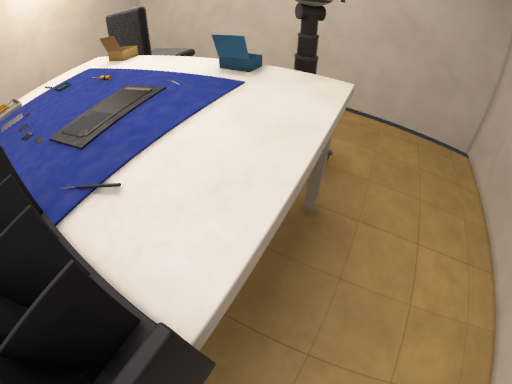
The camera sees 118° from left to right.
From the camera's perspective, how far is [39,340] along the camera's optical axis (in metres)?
0.13

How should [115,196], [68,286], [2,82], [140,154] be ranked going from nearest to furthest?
[68,286], [115,196], [140,154], [2,82]

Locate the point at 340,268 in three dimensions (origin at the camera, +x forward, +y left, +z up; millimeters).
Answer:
(1137, -415, -376)

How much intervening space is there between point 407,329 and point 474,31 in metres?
2.37

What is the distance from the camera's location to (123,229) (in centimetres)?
39.2

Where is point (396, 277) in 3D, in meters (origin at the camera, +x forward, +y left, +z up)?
(1.080, -0.717, -0.437)

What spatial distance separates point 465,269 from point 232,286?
1512 mm

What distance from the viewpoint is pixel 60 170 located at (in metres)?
0.50

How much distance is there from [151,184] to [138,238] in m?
0.13

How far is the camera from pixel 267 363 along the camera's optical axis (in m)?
0.83

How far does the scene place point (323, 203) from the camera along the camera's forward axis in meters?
1.44

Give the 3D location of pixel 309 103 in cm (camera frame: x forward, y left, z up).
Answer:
(74.3, -17.0, 28.0)

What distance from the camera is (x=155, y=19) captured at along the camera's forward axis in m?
2.71

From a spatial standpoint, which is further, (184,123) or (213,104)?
(213,104)

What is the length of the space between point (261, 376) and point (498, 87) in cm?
283.4

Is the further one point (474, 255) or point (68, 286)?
point (474, 255)

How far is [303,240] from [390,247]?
19.68 inches

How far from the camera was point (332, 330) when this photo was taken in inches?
36.17

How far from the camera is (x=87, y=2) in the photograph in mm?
1957

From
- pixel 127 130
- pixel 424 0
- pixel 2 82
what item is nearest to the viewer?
pixel 127 130

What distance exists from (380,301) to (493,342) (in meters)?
0.80

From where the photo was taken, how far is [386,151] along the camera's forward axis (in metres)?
1.86

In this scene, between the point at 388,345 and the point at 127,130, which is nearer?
the point at 127,130
